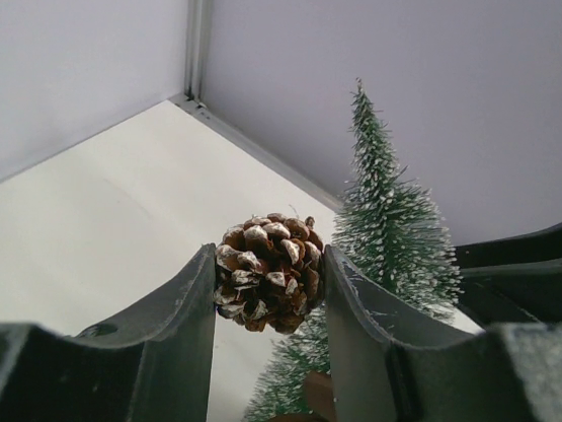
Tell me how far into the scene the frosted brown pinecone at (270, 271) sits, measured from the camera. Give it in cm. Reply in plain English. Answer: The frosted brown pinecone at (270, 271) appears at a camera distance of 13.0 centimetres.
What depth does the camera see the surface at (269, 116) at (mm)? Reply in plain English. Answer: In camera coordinates, the surface at (269, 116) has a depth of 774 millimetres.
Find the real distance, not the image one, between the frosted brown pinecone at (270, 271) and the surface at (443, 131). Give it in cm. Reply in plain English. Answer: A string stretched from the frosted brown pinecone at (270, 271) to the surface at (443, 131) would measure 54.4 centimetres.
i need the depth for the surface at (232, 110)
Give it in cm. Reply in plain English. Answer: The z-distance from the camera to the surface at (232, 110) is 82.3 centimetres.
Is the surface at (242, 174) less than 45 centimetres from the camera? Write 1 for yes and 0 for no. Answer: 0
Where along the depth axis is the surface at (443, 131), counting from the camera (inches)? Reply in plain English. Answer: The estimated depth of the surface at (443, 131) from the camera is 23.4 inches.
